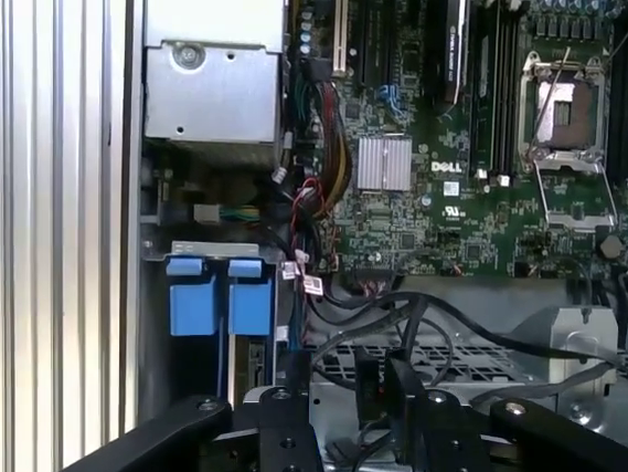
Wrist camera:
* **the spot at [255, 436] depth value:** 103 millimeters
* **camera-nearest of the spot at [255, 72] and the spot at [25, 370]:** the spot at [255, 72]
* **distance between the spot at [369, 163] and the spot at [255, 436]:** 282 millimeters
